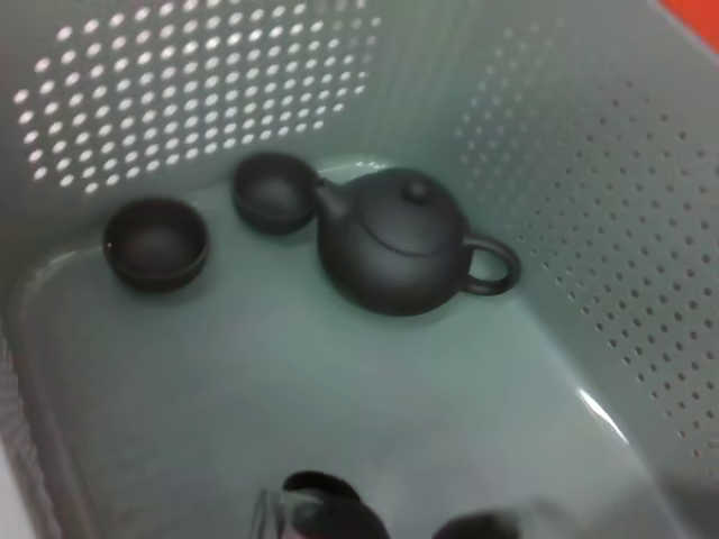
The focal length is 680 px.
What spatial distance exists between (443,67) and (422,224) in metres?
0.087

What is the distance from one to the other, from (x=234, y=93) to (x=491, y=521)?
0.753ft

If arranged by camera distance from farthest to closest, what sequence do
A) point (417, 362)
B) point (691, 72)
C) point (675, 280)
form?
1. point (417, 362)
2. point (675, 280)
3. point (691, 72)

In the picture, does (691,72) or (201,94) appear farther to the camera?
(201,94)

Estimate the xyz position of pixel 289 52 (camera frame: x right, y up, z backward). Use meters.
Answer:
(-0.037, 0.104, -0.326)

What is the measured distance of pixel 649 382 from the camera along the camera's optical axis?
32.2cm

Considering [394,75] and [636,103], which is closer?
[636,103]

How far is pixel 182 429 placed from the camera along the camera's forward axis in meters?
0.296

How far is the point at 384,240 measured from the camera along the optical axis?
32.1cm

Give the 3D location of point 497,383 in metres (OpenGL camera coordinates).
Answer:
(0.065, -0.056, -0.342)

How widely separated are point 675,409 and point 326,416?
16.0cm

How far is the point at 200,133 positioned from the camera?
1.095 feet

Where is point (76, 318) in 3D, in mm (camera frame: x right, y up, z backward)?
(-133, -22, -315)

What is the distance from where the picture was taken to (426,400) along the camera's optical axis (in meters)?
0.328

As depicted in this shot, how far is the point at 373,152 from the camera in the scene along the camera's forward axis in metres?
0.404

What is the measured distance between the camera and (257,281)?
346 millimetres

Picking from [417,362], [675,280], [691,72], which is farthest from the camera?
[417,362]

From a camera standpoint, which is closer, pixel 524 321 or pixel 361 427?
pixel 361 427

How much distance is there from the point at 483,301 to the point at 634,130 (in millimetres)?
123

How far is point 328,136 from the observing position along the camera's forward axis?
0.383 m

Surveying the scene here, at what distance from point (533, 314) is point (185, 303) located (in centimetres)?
18.1

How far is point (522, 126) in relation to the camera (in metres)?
0.327

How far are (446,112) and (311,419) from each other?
0.575 feet
